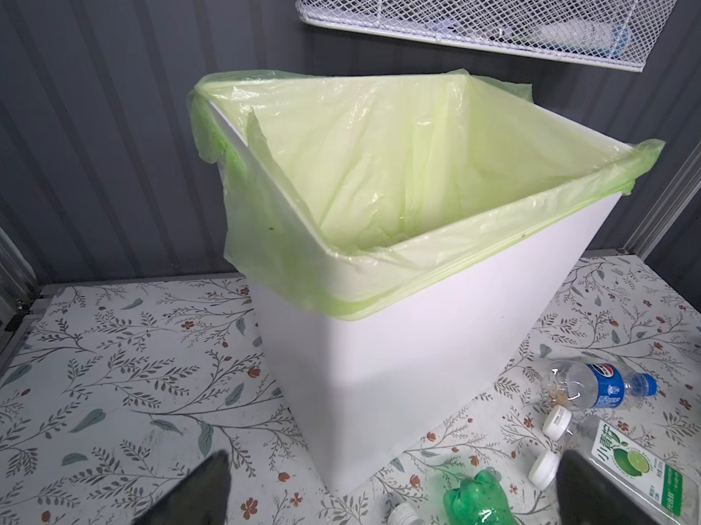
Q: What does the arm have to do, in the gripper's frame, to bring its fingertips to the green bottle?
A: Right by 8.8 centimetres / down by 23.5 centimetres / forward by 11.7 centimetres.
